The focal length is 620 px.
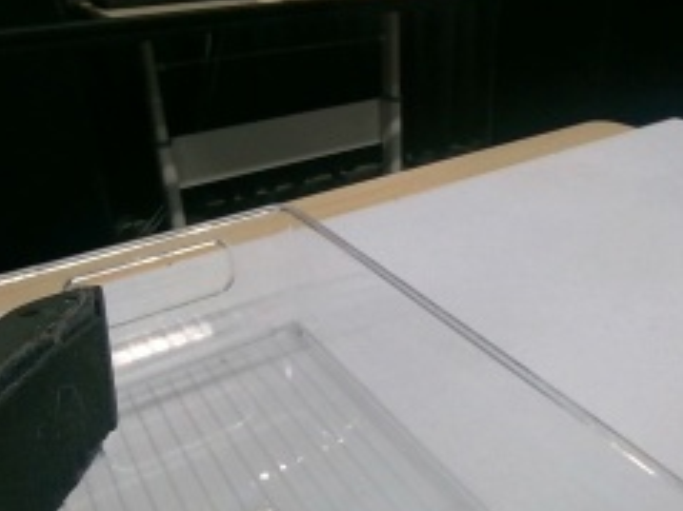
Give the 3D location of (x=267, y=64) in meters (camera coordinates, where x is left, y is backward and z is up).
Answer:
(0.216, -1.836, 0.560)

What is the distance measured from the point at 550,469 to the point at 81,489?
0.662 feet

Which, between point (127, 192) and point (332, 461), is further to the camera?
point (127, 192)

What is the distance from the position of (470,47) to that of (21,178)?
154.2 centimetres

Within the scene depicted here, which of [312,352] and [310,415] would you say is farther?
[312,352]

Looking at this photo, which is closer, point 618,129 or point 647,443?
point 647,443

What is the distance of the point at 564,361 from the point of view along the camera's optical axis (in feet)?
1.092

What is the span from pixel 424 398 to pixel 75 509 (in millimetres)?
165

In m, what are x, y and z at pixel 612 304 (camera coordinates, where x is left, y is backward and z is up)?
(-0.169, -0.379, -0.030)

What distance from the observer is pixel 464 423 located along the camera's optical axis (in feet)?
0.960

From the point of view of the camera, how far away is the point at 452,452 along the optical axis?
277 mm

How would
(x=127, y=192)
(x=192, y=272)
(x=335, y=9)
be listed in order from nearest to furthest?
(x=192, y=272) → (x=335, y=9) → (x=127, y=192)

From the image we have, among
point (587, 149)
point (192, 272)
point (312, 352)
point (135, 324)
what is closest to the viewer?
point (312, 352)

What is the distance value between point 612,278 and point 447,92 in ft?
6.482

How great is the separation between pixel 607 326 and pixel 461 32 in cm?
200.5

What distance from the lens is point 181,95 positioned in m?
1.738

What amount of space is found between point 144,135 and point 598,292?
152.4 centimetres

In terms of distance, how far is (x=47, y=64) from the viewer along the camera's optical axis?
1.289 meters

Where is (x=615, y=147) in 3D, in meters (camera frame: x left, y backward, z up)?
(-0.286, -0.639, 0.113)

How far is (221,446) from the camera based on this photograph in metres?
0.287

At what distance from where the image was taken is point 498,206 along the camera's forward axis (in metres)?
0.517

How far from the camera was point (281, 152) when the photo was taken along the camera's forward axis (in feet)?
6.373

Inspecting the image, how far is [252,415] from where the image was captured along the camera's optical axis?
306 millimetres
